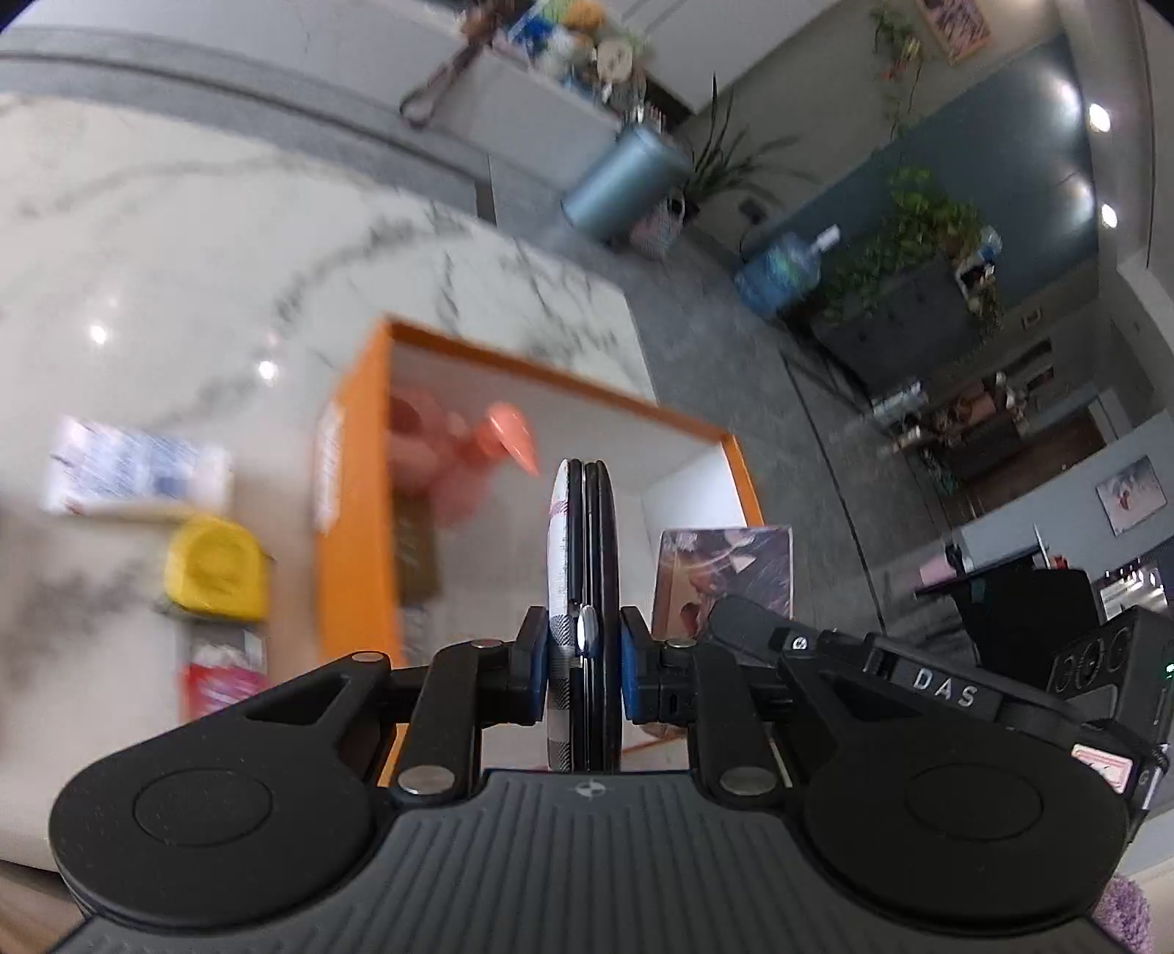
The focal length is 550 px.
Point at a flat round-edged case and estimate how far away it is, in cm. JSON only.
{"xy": [582, 586], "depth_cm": 13.6}
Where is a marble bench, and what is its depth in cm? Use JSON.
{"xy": [184, 242], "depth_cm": 28.0}
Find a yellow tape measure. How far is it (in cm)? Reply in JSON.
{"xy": [212, 569], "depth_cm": 21.1}
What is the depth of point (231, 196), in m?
0.321
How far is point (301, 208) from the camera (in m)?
0.368
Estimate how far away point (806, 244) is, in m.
2.270
